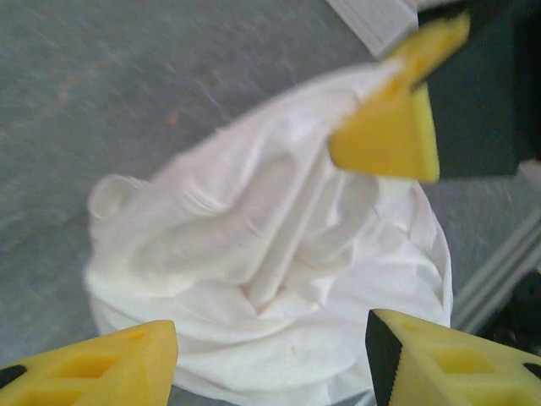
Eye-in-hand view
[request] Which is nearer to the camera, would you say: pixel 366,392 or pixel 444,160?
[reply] pixel 444,160
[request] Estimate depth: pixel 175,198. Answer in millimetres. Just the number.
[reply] 148
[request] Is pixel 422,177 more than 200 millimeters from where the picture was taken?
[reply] no
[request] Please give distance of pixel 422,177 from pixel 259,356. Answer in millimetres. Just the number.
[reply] 196
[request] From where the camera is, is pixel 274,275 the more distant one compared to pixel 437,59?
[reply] yes
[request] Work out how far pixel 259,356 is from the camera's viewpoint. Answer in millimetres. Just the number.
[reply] 254
